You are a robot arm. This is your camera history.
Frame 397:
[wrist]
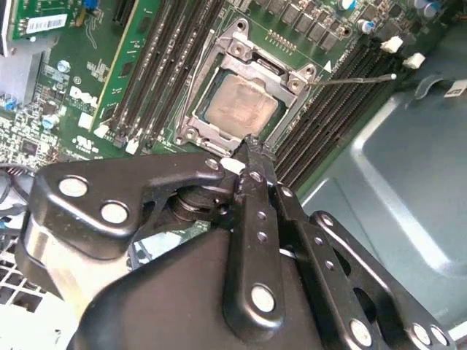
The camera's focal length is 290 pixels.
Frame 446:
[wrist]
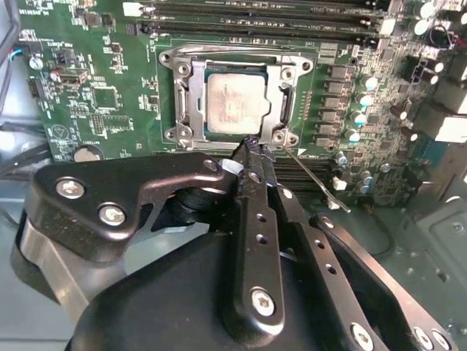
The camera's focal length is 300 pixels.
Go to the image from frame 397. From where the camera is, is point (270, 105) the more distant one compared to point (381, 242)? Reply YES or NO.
YES
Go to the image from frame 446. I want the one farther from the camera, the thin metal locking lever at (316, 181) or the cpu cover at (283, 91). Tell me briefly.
The thin metal locking lever is further.
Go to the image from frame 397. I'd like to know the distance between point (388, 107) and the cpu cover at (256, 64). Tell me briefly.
Best guess: 10.5 cm.
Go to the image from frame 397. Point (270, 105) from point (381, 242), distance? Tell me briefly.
About 11.4 cm apart.
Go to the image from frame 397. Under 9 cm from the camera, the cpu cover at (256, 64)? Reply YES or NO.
NO
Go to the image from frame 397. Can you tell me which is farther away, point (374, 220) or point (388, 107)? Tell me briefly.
Looks like point (388, 107).
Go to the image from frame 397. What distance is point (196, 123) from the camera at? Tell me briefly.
About 21.4 cm.
